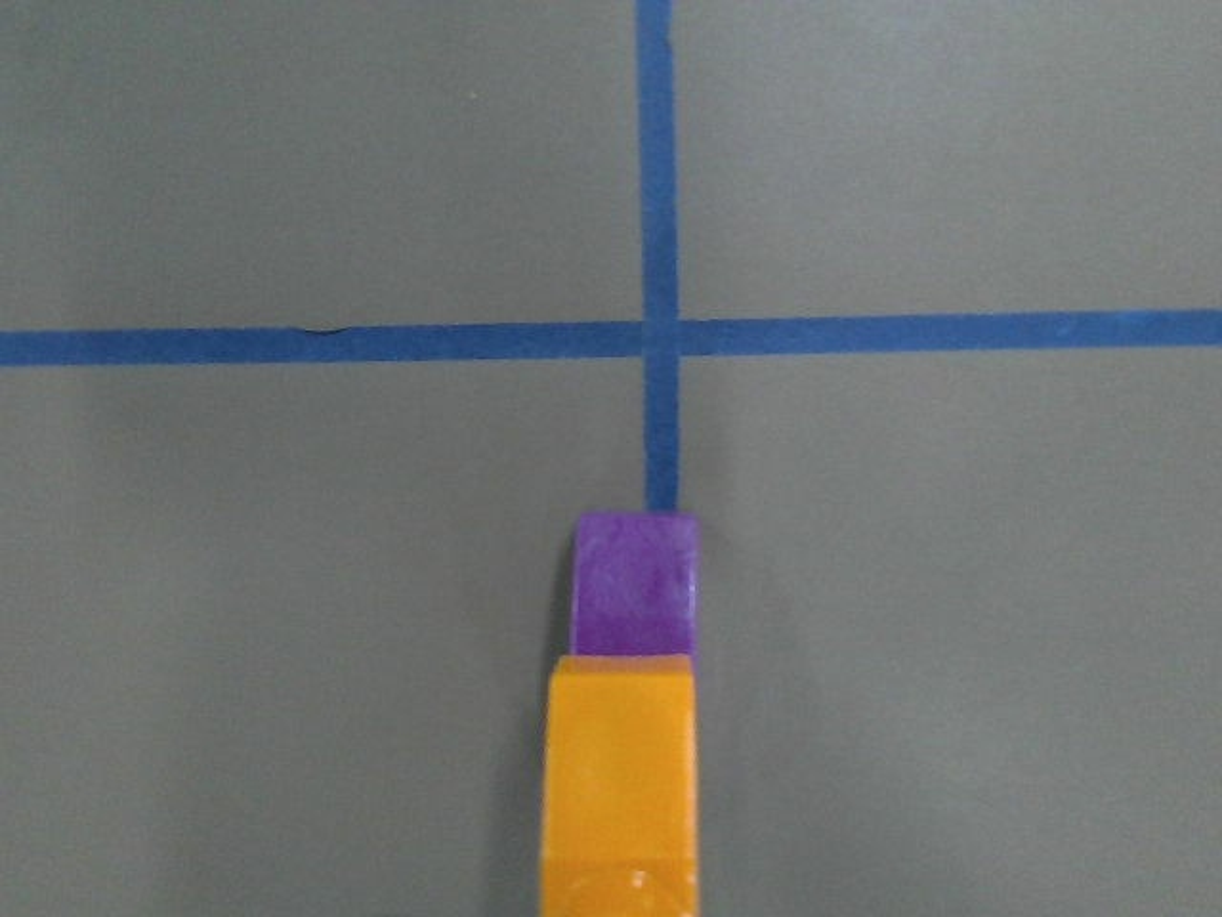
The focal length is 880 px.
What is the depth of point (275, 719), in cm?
25.3
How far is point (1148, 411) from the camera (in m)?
0.240
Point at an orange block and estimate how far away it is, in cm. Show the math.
Location: (621, 711)
Opposite edges: (545, 786), (695, 786)
Size in pixels = 695 − 545 = 150 px
Actual size ≈ 3.2 cm
Distance from the camera = focal length × actual size ÷ size in pixels = 880 × 3.2 ÷ 150 = 18.8 cm
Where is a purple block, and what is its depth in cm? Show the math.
Location: (634, 564)
Opposite edges: (575, 583), (695, 583)
Size in pixels = 695 − 575 = 120 px
Actual size ≈ 3.1 cm
Distance from the camera = focal length × actual size ÷ size in pixels = 880 × 3.1 ÷ 120 = 22.7 cm
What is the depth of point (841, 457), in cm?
24.5
